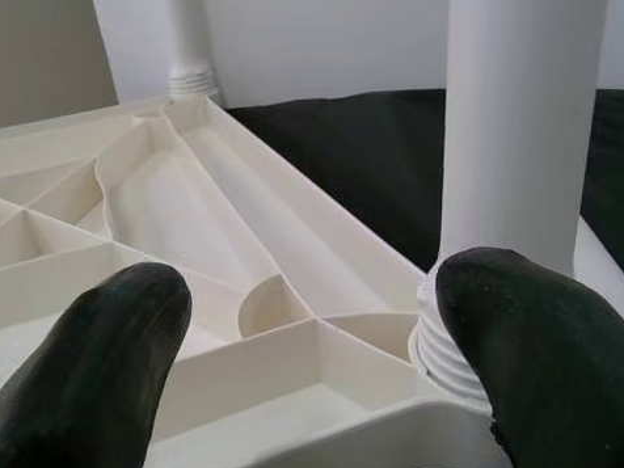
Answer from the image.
whether the point at (513, 274) is farther from the viewer than the point at (299, 213)
Yes or no?

no

Estimate the camera's range to the point at (502, 75). In cm, please.

The depth is 14.1 centimetres.

Depth of the point at (147, 239) from the viewer, in cm?

Depth: 33.8 centimetres.

Tell me how far into the scene the point at (62, 230) sits, measured from the camera. In cm, please.

Roughly 31.5 centimetres.

am i right that the point at (148, 376) is further from camera than the point at (181, 218)
Yes or no?

no

